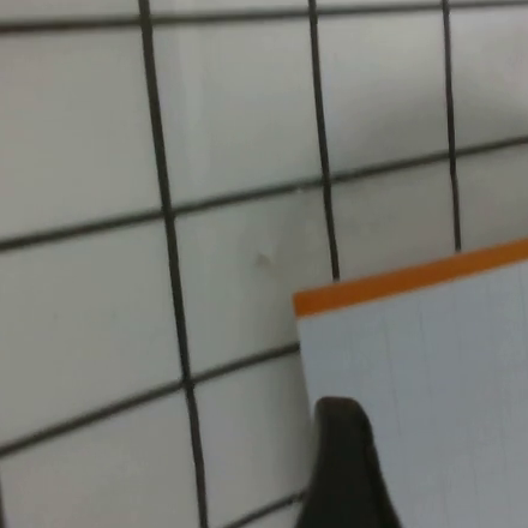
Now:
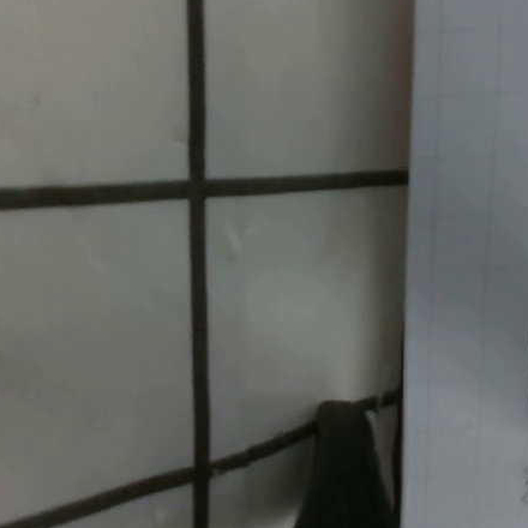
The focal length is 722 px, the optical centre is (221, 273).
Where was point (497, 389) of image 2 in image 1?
out of view
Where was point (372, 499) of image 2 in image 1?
on the gripper
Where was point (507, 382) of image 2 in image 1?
out of view
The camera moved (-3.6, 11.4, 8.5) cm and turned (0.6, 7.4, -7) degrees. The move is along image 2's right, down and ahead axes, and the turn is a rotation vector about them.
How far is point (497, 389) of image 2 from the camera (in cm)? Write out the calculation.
In image 1: out of view, so can't triangulate
Estimated depth ≈ 12.9 cm
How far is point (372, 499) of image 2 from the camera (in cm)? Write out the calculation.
In image 1: it moves with the camera, so can't triangulate
Estimated depth ≈ 8.2 cm
